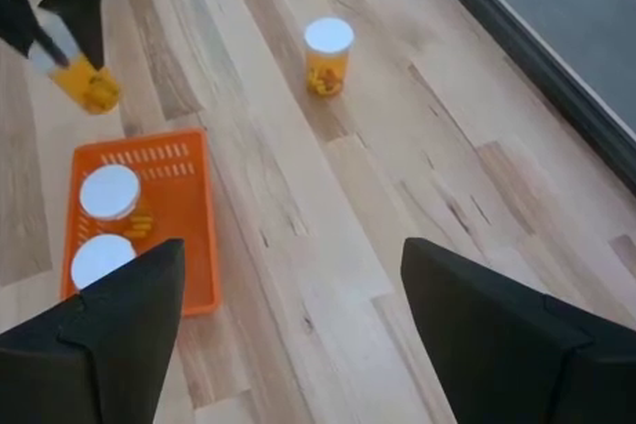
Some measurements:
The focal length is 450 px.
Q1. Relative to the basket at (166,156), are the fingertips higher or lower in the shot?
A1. lower

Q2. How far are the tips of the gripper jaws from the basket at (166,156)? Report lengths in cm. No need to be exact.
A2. 30 centimeters

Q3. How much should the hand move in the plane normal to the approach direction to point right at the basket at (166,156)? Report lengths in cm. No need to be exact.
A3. 9 centimeters left and 6 centimeters down

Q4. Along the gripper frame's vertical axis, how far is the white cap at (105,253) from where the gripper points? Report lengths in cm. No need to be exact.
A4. 11 centimeters down

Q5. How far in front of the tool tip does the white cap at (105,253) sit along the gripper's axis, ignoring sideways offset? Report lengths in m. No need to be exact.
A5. 0.18 meters

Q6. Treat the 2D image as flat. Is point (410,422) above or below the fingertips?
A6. below

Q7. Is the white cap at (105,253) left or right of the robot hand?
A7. left

